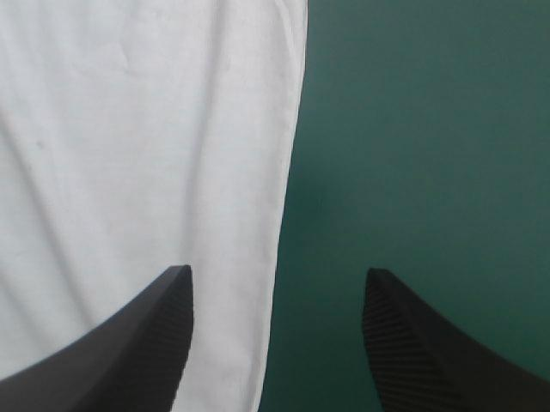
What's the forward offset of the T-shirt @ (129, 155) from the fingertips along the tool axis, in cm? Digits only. 13.9
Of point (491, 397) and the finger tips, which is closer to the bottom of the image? point (491, 397)
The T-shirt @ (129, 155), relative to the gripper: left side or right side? left
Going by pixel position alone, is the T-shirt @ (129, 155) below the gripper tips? no
